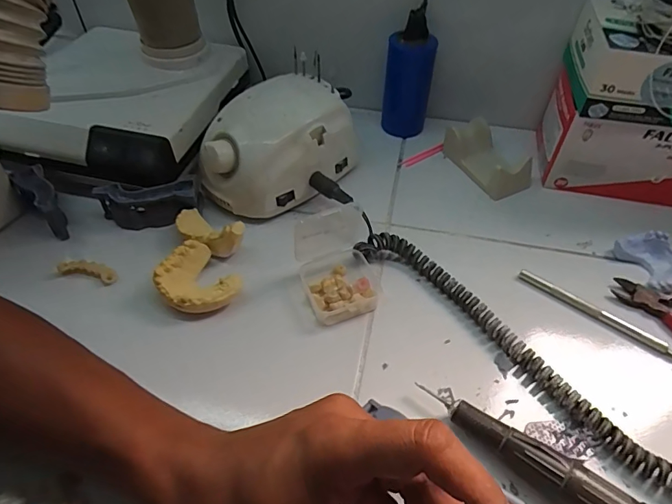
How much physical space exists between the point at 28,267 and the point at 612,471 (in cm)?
45.5

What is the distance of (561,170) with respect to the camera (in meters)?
0.441

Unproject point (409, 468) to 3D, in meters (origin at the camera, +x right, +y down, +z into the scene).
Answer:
(0.030, 0.089, 0.187)

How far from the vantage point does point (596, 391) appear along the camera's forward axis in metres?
0.319

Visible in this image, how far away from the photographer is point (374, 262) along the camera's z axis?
39.5 cm

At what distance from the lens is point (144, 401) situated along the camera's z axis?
26.3cm

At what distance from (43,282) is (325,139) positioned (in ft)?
0.861

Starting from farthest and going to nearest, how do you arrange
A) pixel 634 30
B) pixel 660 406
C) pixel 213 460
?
pixel 634 30 → pixel 660 406 → pixel 213 460

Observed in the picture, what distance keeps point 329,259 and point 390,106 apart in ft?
0.694

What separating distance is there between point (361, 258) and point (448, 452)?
220 mm

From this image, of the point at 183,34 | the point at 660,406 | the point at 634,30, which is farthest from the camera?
the point at 183,34

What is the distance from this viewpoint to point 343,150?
1.444ft

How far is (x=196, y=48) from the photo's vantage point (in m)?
0.436

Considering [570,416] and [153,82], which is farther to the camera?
[153,82]

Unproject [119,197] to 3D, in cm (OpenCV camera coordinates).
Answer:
(-18.6, -4.7, 39.7)

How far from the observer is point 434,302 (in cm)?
37.0

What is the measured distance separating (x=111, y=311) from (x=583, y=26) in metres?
0.463

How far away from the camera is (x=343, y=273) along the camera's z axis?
1.250 ft

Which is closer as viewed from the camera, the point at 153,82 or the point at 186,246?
the point at 186,246

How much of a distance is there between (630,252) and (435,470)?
312 millimetres

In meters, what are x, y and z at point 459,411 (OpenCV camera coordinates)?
(0.079, 0.102, 0.293)

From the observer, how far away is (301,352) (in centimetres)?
34.9

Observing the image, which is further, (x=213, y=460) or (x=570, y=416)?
(x=570, y=416)
